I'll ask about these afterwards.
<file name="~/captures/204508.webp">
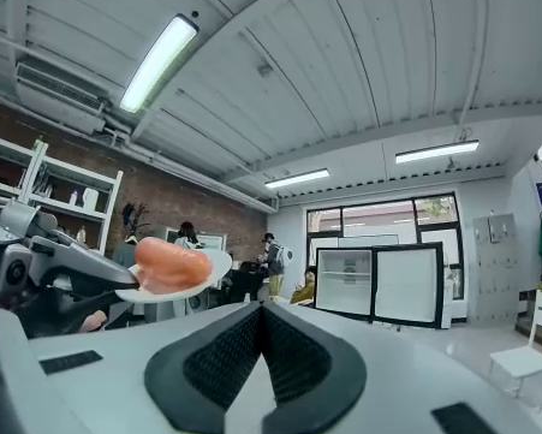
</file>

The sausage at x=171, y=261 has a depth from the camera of 15.9 cm.
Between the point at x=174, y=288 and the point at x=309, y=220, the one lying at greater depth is the point at x=309, y=220.
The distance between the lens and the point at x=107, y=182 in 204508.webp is 156.4 cm.
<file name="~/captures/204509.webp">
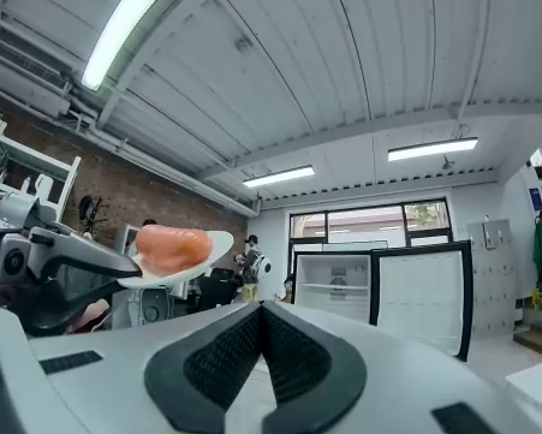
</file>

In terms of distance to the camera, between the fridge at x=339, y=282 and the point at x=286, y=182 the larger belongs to the point at x=286, y=182.
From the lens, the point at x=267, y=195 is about 414.1 cm away.
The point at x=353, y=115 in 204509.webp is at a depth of 179.1 cm.
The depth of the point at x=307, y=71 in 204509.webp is 136.1 cm.
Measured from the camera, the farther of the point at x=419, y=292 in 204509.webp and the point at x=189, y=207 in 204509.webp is the point at x=189, y=207 in 204509.webp.
